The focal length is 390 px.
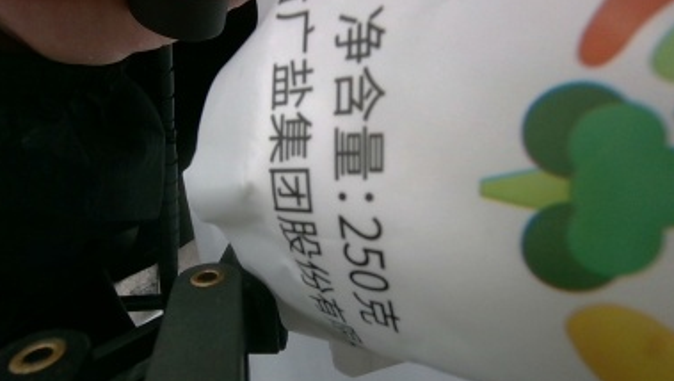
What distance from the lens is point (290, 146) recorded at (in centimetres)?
6.9

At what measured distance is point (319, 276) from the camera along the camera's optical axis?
74 mm

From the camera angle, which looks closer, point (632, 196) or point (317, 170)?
point (632, 196)

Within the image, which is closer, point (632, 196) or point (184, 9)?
point (632, 196)

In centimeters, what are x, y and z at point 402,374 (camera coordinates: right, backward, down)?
(2.8, -16.1, 7.7)

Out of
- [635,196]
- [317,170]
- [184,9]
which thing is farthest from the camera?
[184,9]

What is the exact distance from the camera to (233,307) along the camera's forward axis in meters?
0.079

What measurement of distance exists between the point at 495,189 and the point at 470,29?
2.2 cm

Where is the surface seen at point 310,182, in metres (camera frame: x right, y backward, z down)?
(-0.005, -0.067, -0.001)

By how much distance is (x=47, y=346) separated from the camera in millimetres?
70

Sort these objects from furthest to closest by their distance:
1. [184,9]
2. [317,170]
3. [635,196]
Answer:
[184,9]
[317,170]
[635,196]

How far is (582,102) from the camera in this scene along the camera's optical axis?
0.046m

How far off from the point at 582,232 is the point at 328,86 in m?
0.042

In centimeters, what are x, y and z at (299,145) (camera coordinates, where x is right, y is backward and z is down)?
(-0.7, -6.8, -0.8)

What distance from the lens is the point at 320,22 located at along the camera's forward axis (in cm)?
6.5

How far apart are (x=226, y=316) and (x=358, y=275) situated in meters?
0.029

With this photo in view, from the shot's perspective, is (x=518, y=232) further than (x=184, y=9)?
No

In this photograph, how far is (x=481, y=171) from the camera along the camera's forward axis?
5.3 cm

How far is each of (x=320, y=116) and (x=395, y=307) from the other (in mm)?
35

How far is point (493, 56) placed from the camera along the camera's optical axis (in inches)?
2.01

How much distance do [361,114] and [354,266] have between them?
26 mm

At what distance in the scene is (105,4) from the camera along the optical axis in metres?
0.104
